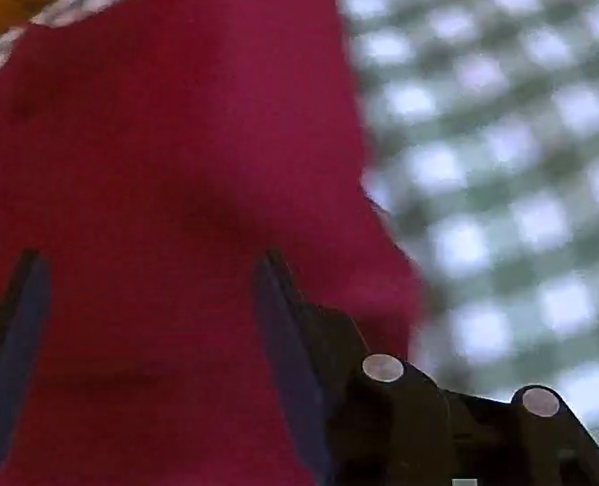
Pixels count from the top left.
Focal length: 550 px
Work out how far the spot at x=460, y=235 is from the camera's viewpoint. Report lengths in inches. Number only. 7
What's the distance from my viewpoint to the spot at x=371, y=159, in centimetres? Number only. 20
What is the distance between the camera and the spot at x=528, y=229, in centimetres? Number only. 17
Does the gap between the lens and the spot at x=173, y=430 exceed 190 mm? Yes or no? No.
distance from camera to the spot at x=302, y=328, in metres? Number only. 0.09
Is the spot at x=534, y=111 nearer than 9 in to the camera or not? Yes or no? Yes.
